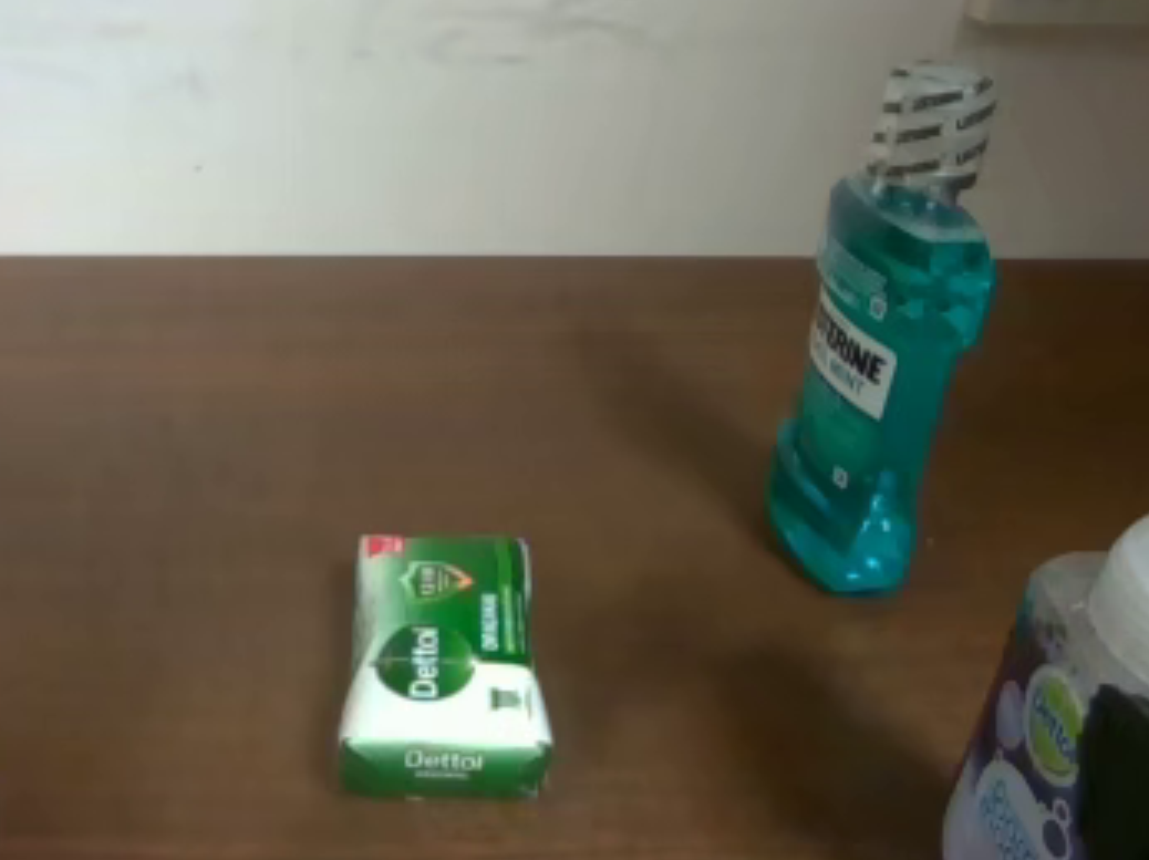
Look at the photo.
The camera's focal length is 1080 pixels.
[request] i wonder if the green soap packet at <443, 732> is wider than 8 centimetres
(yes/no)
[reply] no
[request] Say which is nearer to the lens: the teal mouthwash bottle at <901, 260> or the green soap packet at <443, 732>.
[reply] the green soap packet
